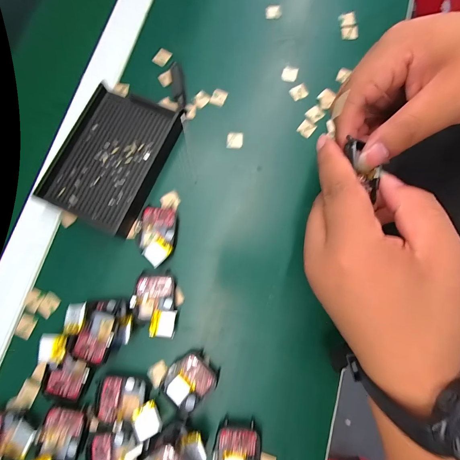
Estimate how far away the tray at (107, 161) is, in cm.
26.4
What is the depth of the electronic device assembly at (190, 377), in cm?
23.0
